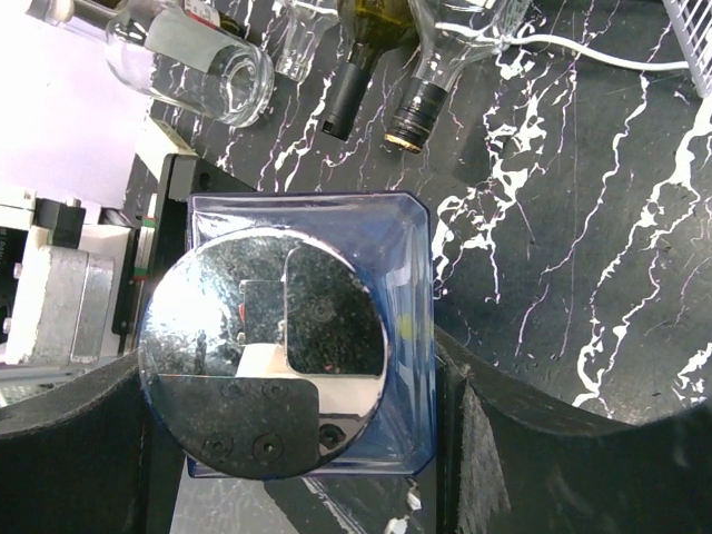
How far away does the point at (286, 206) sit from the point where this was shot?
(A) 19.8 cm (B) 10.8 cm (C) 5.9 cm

B

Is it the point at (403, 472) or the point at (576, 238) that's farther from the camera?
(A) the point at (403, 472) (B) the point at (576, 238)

B

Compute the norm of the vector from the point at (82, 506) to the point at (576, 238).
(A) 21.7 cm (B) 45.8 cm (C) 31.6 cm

C

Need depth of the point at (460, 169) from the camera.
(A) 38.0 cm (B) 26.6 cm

A

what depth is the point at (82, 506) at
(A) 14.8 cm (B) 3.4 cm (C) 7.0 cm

C

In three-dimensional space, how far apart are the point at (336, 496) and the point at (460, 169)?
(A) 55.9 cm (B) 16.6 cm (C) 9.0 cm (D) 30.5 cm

D

